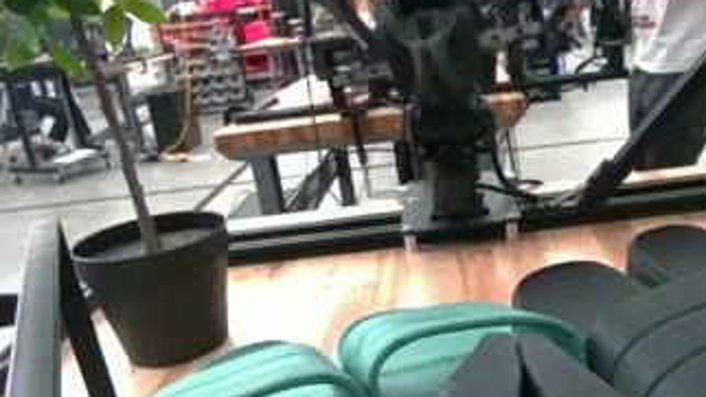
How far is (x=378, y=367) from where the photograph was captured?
31.1cm

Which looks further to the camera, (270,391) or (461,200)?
(461,200)

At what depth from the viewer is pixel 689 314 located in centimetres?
28.9

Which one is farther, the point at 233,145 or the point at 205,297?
the point at 233,145

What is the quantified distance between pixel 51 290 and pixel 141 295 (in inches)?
12.67

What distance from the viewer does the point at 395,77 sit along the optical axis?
2.121 ft

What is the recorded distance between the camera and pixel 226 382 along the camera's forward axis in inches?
12.10

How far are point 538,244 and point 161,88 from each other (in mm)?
5965

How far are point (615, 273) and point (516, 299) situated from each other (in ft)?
0.203

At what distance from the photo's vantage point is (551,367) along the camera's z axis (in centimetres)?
8.8

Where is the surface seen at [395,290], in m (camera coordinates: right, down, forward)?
(0.041, 0.085, 0.651)

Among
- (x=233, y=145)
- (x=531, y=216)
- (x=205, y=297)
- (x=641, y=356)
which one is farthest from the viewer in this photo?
(x=233, y=145)

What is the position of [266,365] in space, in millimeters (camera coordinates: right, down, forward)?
(-38, 75, 323)

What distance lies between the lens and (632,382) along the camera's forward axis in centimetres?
27.6

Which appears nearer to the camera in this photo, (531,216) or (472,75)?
(472,75)

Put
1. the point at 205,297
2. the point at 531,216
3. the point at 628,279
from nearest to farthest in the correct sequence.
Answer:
the point at 628,279 < the point at 205,297 < the point at 531,216

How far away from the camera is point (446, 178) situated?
0.753 metres

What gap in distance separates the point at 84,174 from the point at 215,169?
1.171 m

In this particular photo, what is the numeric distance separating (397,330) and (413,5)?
36.8cm

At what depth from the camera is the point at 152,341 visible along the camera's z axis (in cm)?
57.2

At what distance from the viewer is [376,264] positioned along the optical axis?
727 millimetres

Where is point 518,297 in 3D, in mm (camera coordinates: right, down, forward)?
(97, 58, 406)

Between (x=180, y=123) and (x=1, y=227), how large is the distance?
5.955 feet
